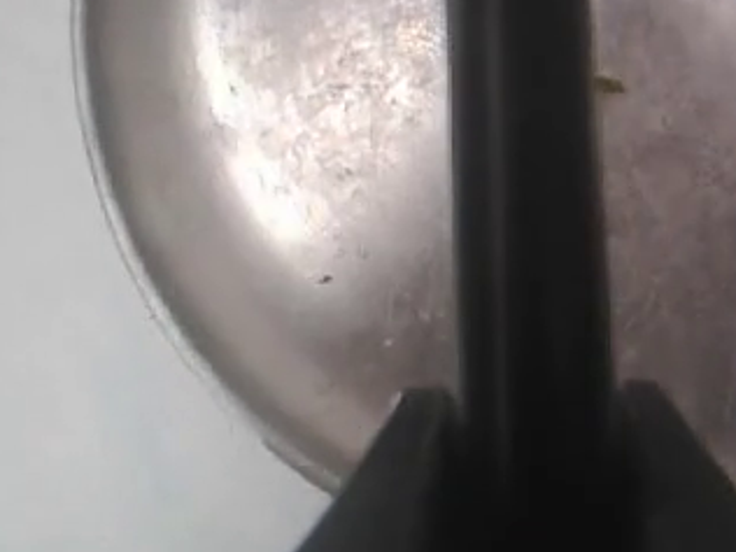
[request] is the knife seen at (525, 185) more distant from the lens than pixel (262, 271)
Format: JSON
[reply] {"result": false}
